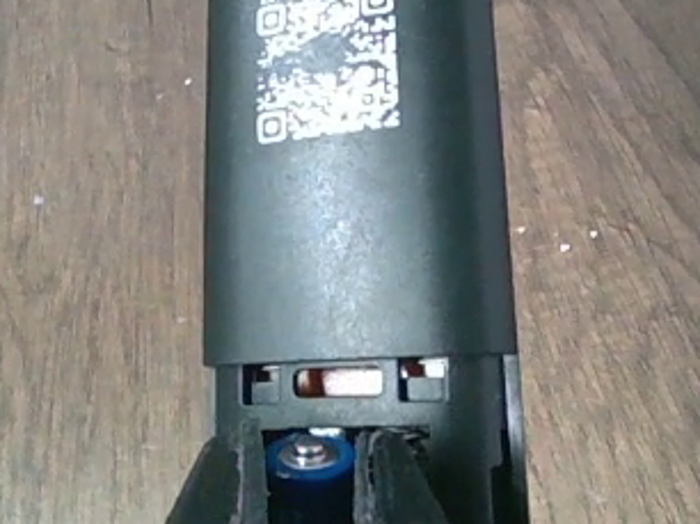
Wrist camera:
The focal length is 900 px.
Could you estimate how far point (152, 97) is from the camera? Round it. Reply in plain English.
0.38 m from the camera.
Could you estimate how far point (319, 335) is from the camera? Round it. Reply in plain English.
0.10 m from the camera.
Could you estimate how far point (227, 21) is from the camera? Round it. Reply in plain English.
0.11 m from the camera.
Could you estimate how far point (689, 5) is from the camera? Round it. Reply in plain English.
0.37 m from the camera.
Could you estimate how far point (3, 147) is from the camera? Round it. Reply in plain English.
0.37 m from the camera.
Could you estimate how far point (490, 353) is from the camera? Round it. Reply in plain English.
0.10 m from the camera.
